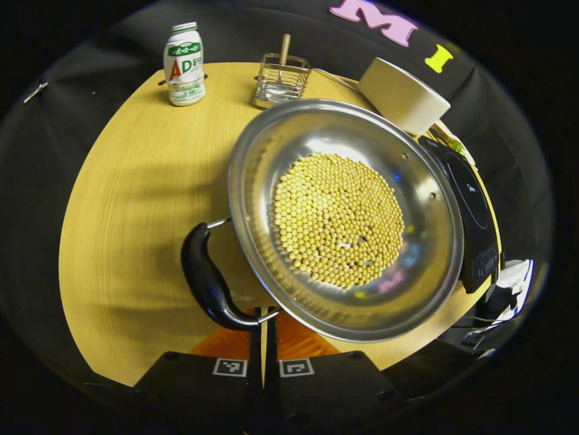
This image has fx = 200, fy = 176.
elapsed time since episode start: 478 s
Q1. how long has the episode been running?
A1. It has been running for 478 s.

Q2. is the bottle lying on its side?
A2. No, it's upright.

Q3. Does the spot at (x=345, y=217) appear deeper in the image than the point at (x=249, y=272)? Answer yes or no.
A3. Yes

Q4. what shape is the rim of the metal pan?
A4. Round

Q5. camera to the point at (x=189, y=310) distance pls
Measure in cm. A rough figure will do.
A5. 14

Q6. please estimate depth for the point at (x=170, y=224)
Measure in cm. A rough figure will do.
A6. 17

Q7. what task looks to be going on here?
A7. The gripper seems to be moving or tilting a metal pan of yellow beans by its handle.

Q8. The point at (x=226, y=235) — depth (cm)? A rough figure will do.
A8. 18

